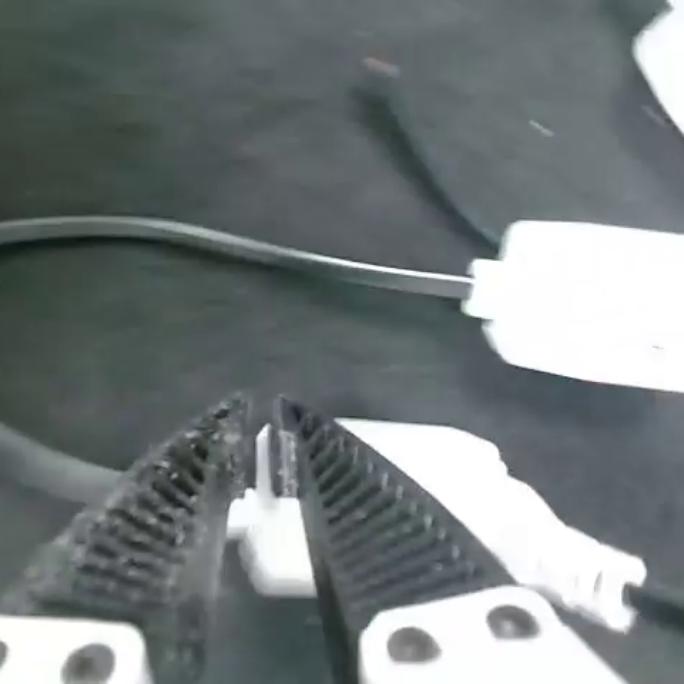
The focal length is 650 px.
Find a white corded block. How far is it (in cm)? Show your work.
Location: (612, 305)
Endpoints: (609, 382), (629, 228)
Size in the image = √((629 - 609)² + (382 - 228)²) = 155 px
Physical size ≈ 3.1 cm
Depth = focal length × physical size / size in the image = 650 × 3.1 / 155 = 13.0 cm
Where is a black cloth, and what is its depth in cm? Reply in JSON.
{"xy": [205, 113], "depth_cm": 13.5}
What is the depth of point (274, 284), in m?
0.14
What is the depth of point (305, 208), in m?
0.14
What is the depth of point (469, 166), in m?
0.14
